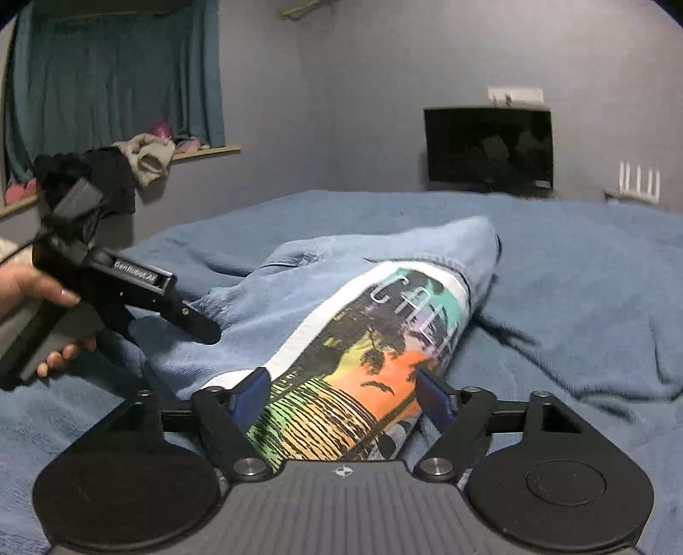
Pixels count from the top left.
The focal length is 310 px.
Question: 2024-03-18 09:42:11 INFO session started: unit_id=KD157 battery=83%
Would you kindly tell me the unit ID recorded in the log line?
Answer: KD157

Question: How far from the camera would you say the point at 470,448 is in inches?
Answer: 2.4 in

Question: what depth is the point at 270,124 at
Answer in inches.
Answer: 93.6 in

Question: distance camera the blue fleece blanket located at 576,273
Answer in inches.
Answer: 16.1 in

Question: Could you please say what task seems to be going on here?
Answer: Someone seems to be handling or folding clothing on a bed with hand-held grippers.

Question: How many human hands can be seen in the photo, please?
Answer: One hand

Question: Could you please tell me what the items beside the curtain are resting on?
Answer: On the windowsill

